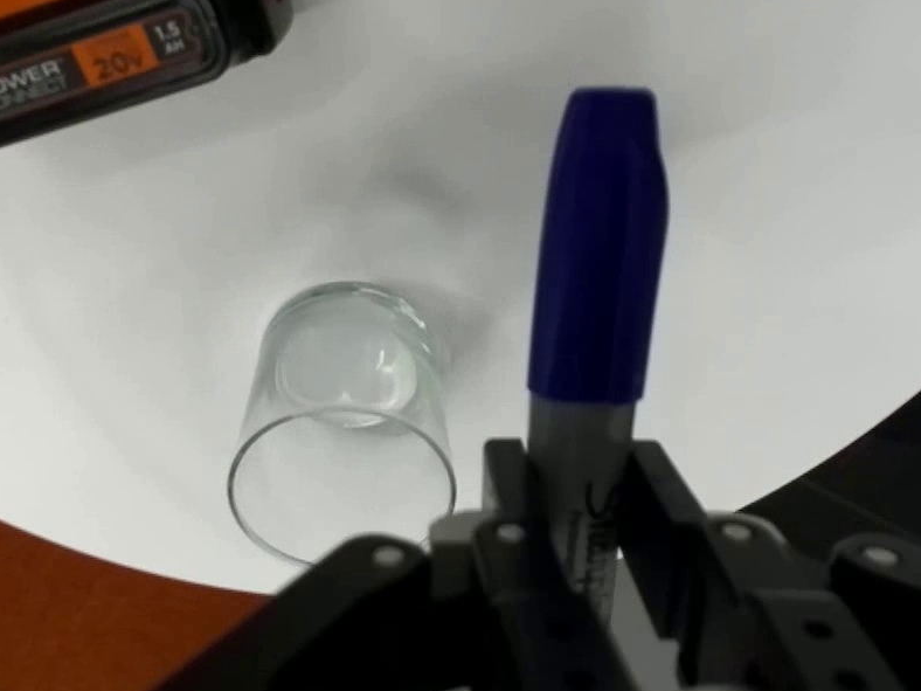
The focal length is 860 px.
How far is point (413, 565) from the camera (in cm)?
11.8
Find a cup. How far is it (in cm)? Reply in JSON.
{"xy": [343, 471], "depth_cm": 36.2}
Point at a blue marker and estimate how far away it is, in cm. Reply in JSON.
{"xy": [608, 185], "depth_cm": 13.0}
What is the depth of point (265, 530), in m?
0.324
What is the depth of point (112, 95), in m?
0.230
